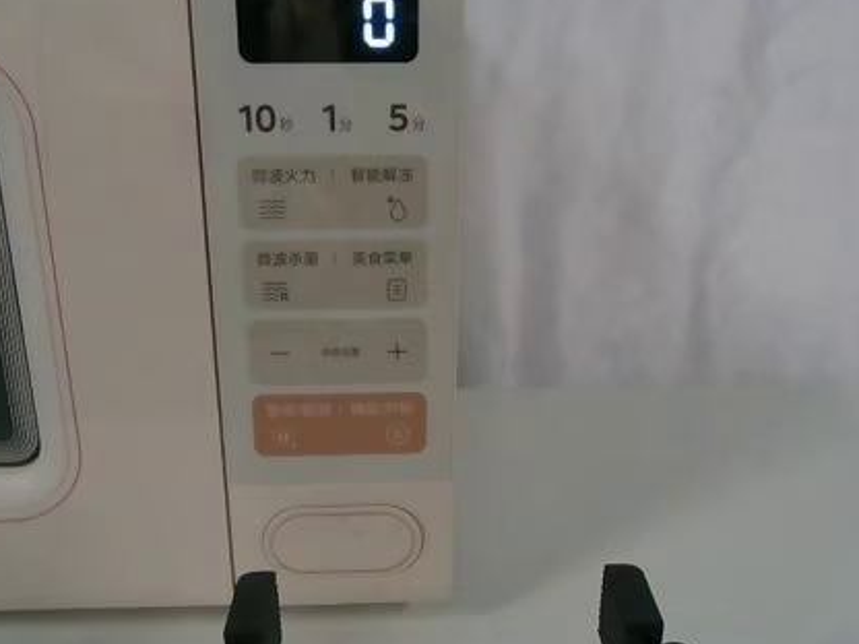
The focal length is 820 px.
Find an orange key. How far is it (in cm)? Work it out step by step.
Pixel: (341, 426)
Endpoints: (255, 424), (426, 424)
Apparent span = 426 - 255 = 171 px
Real span ≈ 5.8 cm
Distance from the camera = focal length × real span / apparent span = 820 × 5.8 / 171 = 27.8 cm
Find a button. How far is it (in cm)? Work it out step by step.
Pixel: (341, 539)
Endpoints: (263, 542), (422, 537)
Apparent span = √((422 - 263)² + (542 - 537)²) = 159 px
Real span ≈ 5.7 cm
Distance from the camera = focal length × real span / apparent span = 820 × 5.7 / 159 = 29.4 cm
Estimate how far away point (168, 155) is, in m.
0.246
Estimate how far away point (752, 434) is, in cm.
46.6
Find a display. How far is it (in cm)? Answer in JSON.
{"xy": [325, 21], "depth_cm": 23.5}
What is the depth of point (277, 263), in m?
0.258
